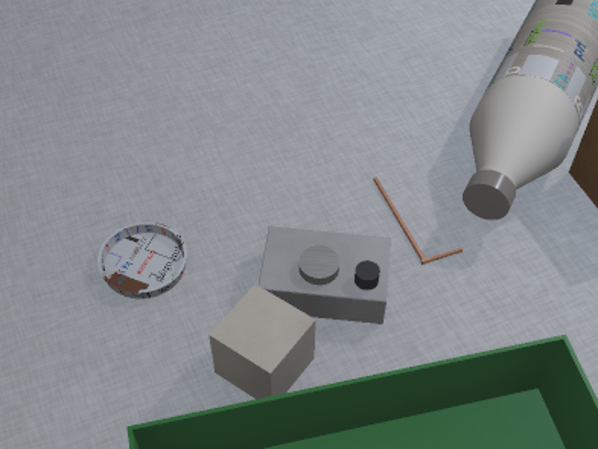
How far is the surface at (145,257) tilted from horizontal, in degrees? 0
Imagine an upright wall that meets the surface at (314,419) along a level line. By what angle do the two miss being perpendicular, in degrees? 90
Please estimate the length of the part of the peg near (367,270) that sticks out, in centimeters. 1
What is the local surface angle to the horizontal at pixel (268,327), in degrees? 0
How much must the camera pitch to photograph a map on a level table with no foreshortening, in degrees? 40
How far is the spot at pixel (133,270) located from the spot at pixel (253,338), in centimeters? 12
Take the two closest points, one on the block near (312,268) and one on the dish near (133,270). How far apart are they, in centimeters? 5
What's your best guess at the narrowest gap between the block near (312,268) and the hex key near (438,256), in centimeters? 2
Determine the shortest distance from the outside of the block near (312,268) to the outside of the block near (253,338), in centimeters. 1
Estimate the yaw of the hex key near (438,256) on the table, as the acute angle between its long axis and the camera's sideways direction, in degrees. 69
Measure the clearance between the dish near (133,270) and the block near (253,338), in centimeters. 6
